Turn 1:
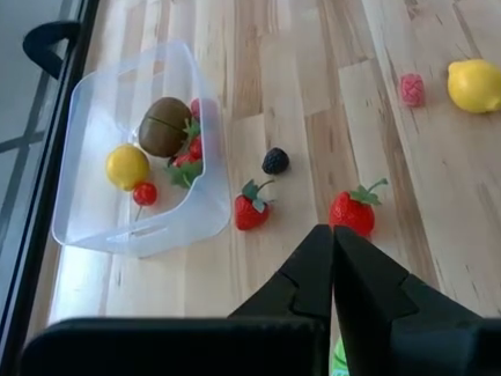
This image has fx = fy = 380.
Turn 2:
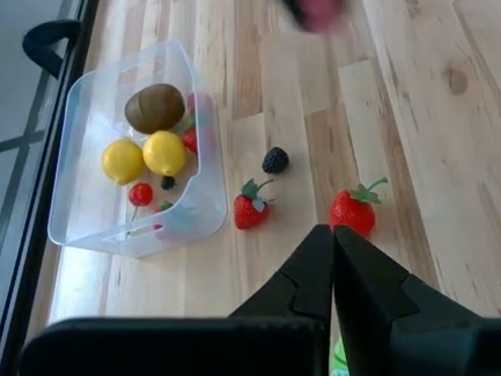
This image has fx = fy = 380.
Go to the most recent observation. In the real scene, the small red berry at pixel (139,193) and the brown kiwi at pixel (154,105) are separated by 93 millimetres, point to point.
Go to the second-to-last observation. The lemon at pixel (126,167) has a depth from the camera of 382 millimetres.
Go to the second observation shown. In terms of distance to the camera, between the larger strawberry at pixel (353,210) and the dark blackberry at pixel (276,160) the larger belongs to the dark blackberry.
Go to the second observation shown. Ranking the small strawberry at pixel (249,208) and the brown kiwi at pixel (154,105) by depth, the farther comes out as the brown kiwi.
